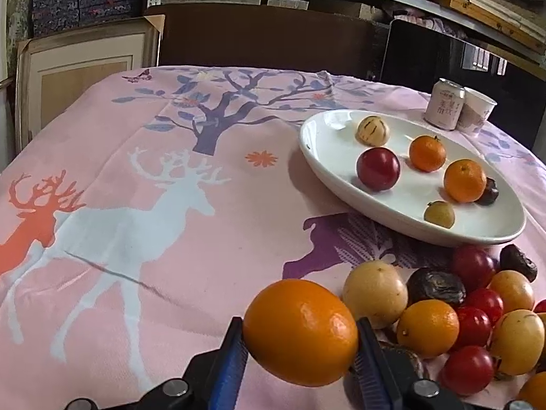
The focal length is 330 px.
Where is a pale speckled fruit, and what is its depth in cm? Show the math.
Position in the image: (376, 290)
Endpoints: (357, 267), (394, 322)
Size in pixels = √((394 − 357)² + (322 − 267)²) = 66 px
Real size ≈ 3.9 cm
Distance = focal length × real size / size in pixels = 330 × 3.9 / 66 = 19.5 cm
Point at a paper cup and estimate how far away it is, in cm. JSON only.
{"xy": [479, 106], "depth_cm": 51.1}
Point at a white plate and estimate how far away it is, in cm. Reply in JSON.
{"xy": [331, 149], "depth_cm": 34.4}
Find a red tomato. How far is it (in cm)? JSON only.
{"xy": [467, 372], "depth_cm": 15.4}
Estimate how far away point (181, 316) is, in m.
0.176
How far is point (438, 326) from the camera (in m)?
0.167
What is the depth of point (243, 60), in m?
1.089
